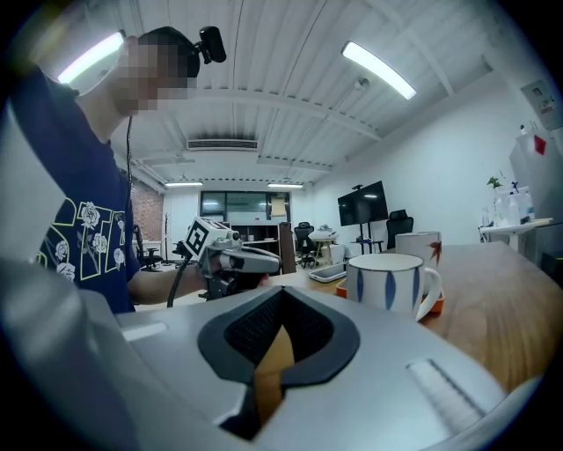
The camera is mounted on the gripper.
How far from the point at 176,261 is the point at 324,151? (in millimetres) Best guess: 5504 mm.
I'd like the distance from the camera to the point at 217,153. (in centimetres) Approximately 238.7 cm.
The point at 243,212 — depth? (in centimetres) Its depth is about 475.0 cm.
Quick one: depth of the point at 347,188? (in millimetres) The camera is 3354 mm from the point at 347,188.
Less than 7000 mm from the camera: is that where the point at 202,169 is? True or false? true
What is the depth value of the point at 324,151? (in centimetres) 314.1 cm from the camera.
